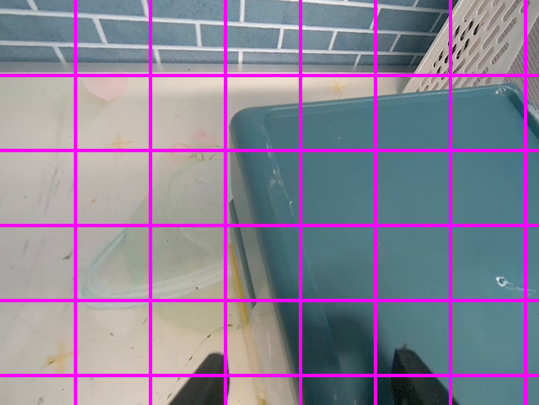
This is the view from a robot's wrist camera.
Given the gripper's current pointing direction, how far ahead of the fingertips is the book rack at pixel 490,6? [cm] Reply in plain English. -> Around 32.4 cm forward.
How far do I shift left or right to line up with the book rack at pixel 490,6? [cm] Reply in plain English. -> From here, 20.6 cm to the right.
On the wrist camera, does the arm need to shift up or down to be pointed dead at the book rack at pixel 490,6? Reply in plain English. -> Go up.
